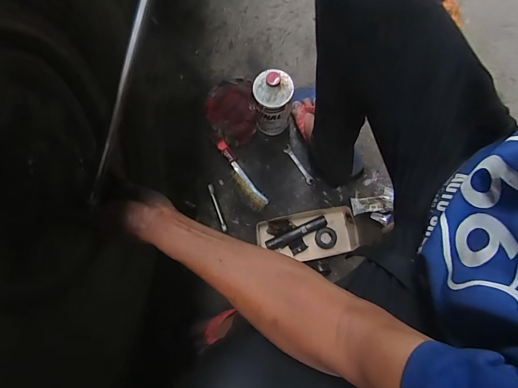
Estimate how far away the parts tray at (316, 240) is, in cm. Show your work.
Edge pixels: (257, 244), (356, 225)
True size across the view ≈ 24.6 cm
Size in pixels = √((356 - 257)² + (244 - 225)²) = 101 px
Focal length ≈ 330 px
Depth = focal length × true size / size in pixels = 330 × 24.6 / 101 = 80.4 cm
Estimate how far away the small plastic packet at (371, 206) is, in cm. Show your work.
Edge pixels: (351, 207), (393, 203)
True size across the view ≈ 10.4 cm
Size in pixels = √((393 - 351)² + (207 - 203)²) = 42 px
Depth = focal length × true size / size in pixels = 330 × 10.4 / 42 = 81.7 cm
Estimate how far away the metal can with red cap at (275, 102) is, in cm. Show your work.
Edge pixels: (273, 68), (273, 136)
True size across the view ≈ 15.8 cm
Size in pixels = 136 - 68 = 68 px
Depth = focal length × true size / size in pixels = 330 × 15.8 / 68 = 76.7 cm
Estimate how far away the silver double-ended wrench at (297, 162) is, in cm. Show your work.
Edge pixels: (285, 146), (312, 184)
True size across the view ≈ 12.2 cm
Size in pixels = √((312 - 285)² + (184 - 146)²) = 47 px
Depth = focal length × true size / size in pixels = 330 × 12.2 / 47 = 85.7 cm
